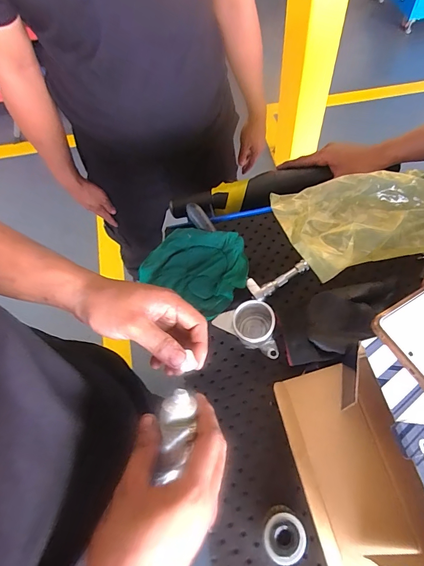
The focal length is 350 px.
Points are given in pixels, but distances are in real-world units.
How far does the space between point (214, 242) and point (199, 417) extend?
0.242 m

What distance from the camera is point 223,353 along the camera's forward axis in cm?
45.8

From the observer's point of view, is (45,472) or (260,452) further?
(260,452)

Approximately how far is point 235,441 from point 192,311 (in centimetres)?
16.3

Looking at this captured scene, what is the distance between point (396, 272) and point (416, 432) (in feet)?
0.721

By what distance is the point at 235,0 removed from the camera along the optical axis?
66.1cm

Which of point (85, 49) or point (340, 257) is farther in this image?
point (85, 49)

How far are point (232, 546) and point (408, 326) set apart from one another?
282mm

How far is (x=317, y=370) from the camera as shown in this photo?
427 millimetres

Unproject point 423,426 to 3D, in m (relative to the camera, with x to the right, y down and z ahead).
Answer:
(0.200, 0.134, 0.317)

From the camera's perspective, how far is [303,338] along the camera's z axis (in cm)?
44.4

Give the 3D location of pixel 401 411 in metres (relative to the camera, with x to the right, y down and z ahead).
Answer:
(0.181, 0.121, 0.323)

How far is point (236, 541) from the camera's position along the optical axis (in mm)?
373

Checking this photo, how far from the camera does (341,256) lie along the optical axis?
45.5cm

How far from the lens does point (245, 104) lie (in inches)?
31.91

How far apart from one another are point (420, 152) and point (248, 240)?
331 mm

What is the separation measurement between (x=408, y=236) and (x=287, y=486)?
1.205 feet

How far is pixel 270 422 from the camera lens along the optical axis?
42.1 cm

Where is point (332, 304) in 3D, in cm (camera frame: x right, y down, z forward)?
(16.3, 2.8, 45.6)

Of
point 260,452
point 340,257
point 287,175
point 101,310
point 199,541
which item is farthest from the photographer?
point 287,175

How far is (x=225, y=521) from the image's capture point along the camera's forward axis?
1.250 feet

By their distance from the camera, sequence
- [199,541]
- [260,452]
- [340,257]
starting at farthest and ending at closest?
[340,257]
[260,452]
[199,541]

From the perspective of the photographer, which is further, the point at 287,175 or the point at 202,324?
the point at 287,175
